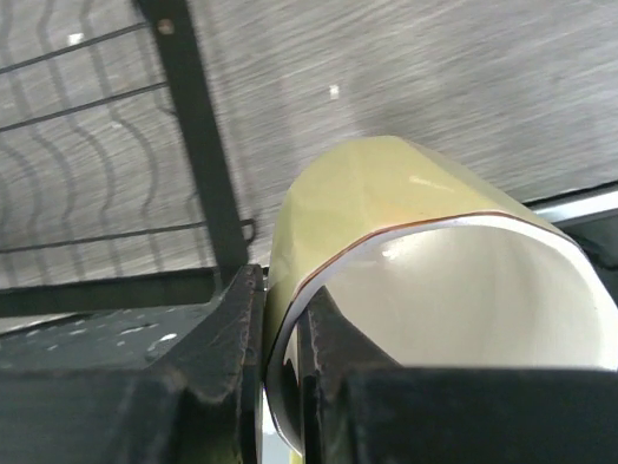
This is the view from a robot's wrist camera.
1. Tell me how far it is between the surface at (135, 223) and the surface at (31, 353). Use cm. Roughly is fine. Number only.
20
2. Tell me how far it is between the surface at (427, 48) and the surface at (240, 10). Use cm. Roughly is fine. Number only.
11
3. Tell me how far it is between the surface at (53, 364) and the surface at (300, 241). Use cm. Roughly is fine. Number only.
42
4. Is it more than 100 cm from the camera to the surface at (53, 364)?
No
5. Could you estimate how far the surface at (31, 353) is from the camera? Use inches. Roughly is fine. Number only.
18
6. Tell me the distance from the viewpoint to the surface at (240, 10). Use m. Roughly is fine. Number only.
0.30
